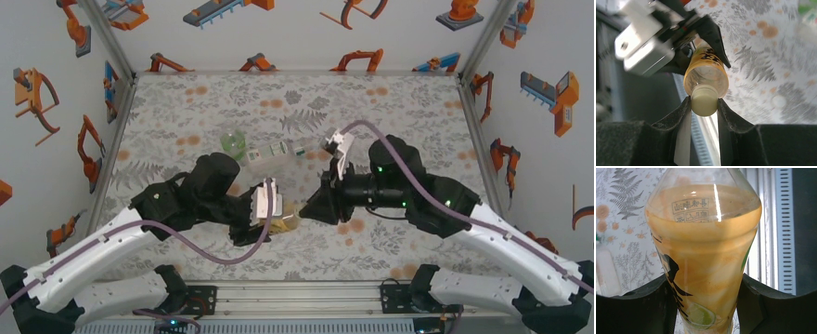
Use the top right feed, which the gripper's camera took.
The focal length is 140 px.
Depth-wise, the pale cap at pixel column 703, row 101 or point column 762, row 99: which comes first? the pale cap at pixel column 703, row 101
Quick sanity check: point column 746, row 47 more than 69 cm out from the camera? nope
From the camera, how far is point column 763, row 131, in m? ~0.034 m
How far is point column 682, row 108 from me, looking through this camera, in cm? ~10.5 cm
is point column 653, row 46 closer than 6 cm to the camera nope
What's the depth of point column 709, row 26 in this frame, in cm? ~15.6 cm
